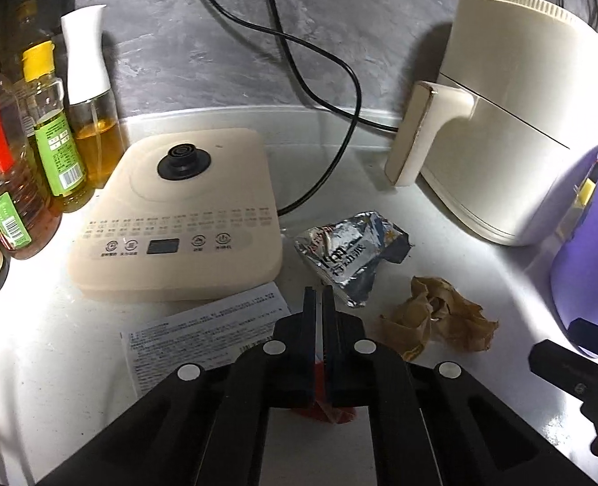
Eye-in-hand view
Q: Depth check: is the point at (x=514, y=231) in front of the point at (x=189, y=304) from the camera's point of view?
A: No
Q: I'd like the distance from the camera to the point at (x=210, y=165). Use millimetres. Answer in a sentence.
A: It's roughly 249 mm from the lens.
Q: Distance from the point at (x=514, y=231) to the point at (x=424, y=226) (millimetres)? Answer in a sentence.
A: My estimate is 102 mm.
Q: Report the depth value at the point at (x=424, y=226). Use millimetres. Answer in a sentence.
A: It's 256 mm away.
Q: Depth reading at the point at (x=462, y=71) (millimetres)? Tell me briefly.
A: 199 mm, roughly.
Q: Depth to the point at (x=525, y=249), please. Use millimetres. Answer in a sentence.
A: It's roughly 244 mm from the lens.
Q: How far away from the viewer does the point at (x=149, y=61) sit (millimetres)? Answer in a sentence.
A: The camera is 234 mm from the point at (x=149, y=61).
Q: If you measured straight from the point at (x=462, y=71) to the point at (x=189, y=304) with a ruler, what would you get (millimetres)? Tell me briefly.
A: Around 320 mm.
